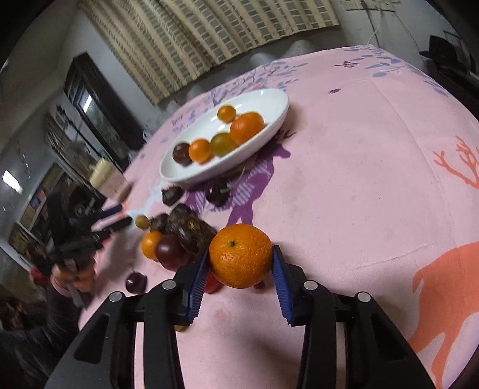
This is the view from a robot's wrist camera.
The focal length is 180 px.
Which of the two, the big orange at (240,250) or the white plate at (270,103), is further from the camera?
white plate

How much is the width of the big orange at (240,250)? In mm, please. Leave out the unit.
39

